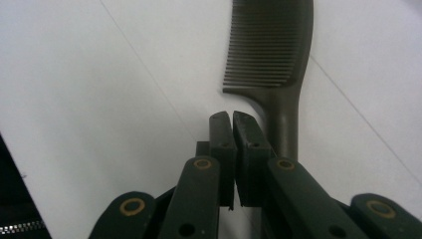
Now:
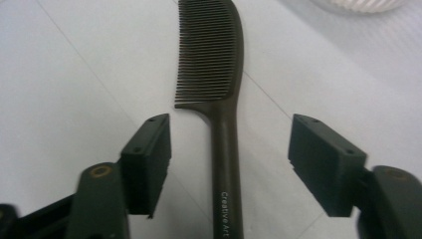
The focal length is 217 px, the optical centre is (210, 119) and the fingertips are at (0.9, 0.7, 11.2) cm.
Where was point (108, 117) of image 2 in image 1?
[144, 95]
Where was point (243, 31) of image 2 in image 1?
[313, 4]
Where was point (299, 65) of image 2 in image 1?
[380, 49]
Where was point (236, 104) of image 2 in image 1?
[298, 94]
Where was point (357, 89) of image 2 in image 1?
out of view
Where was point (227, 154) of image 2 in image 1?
[285, 155]
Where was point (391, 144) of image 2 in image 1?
out of view
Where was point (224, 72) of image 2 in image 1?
[285, 56]
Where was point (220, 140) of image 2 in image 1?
[277, 137]
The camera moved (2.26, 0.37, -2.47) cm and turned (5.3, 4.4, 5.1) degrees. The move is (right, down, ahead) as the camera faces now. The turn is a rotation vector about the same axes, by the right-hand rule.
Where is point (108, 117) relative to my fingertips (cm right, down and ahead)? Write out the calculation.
In image 1: (144, 95)
Lens distortion: small
Without the rotation = (144, 95) rotated by (-5.3, -4.4, -5.1) degrees = (125, 122)
Shift in x = 125 - 108 = 17 px
Pixels from centre = 125 - 210 = -85 px
Depth = (focal length * move right - pixels from centre * move ahead) / shift = (217 * 2.26 - (-85) * (-2.47)) / 17 = (490.42 - 209.95) / 17 = 280.47 / 17 = 16.5 cm
Right of the camera = (x - centre x) * depth / focal length = (108 - 210) * 16.5 / 217 = -7.8 cm
Down from the camera = (y - centre y) * depth / focal length = (117 - 119) * 16.5 / 217 = -0.2 cm
Offset = (right, down, depth) - fingertips = (-7.8, -0.2, 16.5) - (0.9, 0.7, 11.2) = (-8.7, -0.9, 5.3) cm
If I closed now, would that point be between the fingertips? no
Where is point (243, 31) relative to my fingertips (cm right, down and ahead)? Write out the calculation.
In image 1: (313, 4)
Lens distortion: small
Without the rotation = (313, 4) rotated by (-5.3, -4.4, -5.1) degrees = (280, 24)
Shift in x = 280 - 243 = 37 px
Pixels from centre = 280 - 210 = 70 px
Depth = (focal length * move right - pixels from centre * move ahead) / shift = (217 * 2.26 - 70 * (-2.47)) / 37 = (490.42 - (-172.9)) / 37 = 663.32 / 37 = 17.9 cm
Right of the camera = (x - centre x) * depth / focal length = (243 - 210) * 17.9 / 217 = 2.7 cm
Down from the camera = (y - centre y) * depth / focal length = (31 - 119) * 17.9 / 217 = -7.3 cm
Offset = (right, down, depth) - fingertips = (2.7, -7.3, 17.9) - (0.9, 0.7, 11.2) = (1.8, -8.0, 6.7) cm
If I closed now, would that point be between the fingertips? no
